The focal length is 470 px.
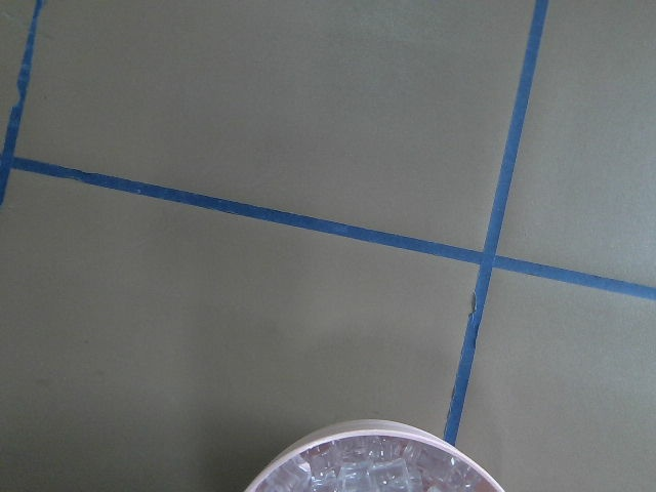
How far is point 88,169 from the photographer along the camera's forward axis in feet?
1.281

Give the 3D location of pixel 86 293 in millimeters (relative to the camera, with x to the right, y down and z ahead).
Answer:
(-200, 41, 390)

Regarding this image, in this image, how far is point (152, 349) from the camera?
39.0 cm

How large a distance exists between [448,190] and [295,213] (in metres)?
0.126

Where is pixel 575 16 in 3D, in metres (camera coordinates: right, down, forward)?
(0.201, -0.186, 0.386)

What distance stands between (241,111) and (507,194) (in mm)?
228

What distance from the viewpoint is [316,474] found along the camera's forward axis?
33.5cm

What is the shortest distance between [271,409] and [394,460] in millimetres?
112

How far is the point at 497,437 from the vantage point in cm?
38.6

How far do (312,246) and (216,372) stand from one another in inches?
5.11

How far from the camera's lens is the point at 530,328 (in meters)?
0.386

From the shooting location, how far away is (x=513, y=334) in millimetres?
386

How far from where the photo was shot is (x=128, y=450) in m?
0.389

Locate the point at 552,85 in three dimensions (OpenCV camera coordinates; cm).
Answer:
(18.2, -13.0, 38.6)

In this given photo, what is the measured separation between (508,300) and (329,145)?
194 mm

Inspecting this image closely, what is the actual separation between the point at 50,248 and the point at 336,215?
9.35 inches

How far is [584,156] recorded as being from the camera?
38.5 cm

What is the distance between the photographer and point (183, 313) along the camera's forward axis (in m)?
0.390
